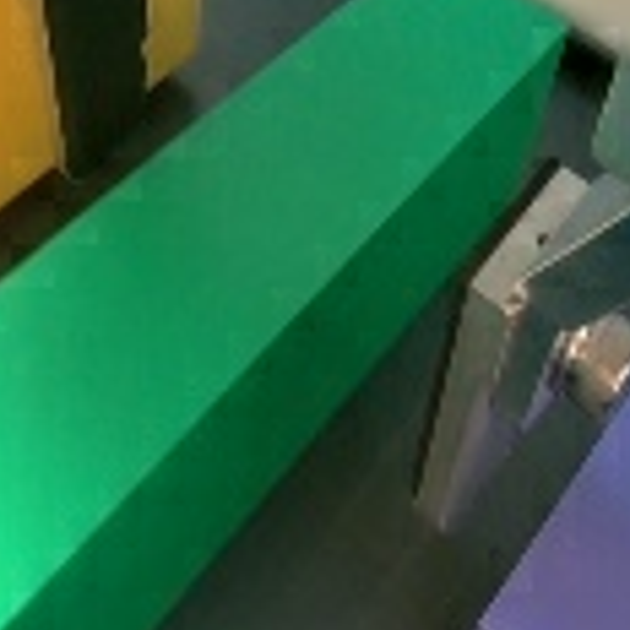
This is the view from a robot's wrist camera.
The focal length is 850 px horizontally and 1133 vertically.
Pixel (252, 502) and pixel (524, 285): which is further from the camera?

pixel (252, 502)

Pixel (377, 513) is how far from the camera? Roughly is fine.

around 17 centimetres

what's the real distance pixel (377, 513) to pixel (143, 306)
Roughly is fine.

around 6 centimetres

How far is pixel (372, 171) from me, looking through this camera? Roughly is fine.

around 16 centimetres

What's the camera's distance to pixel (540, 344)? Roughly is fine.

around 12 centimetres

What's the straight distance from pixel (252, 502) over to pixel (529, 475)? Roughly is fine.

around 6 centimetres

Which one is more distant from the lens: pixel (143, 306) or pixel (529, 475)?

pixel (529, 475)

